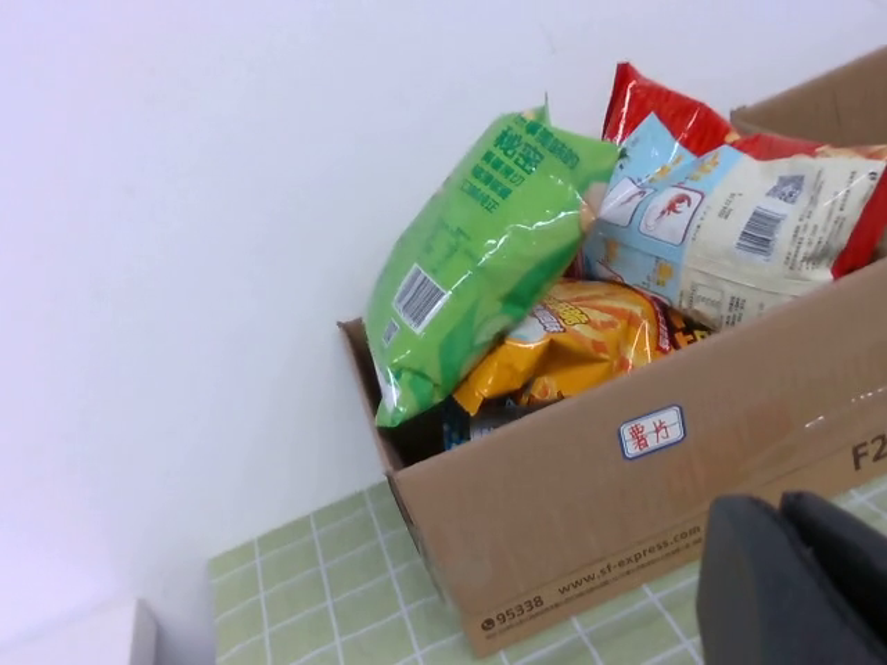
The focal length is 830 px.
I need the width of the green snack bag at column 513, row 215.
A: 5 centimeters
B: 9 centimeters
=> B
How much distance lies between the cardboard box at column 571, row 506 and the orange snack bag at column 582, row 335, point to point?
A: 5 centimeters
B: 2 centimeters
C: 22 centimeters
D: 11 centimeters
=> D
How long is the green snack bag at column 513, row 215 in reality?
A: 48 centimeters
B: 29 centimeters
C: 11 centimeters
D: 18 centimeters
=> D
